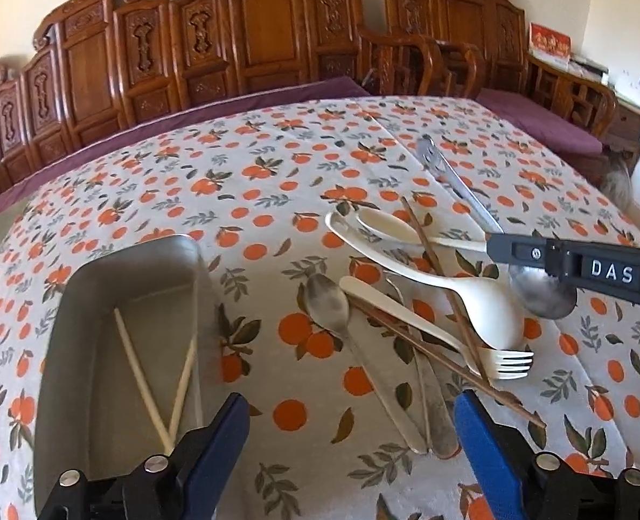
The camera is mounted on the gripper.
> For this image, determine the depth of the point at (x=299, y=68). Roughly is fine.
110 centimetres
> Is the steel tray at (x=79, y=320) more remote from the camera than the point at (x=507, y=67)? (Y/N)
N
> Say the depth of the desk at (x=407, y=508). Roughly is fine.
14 centimetres
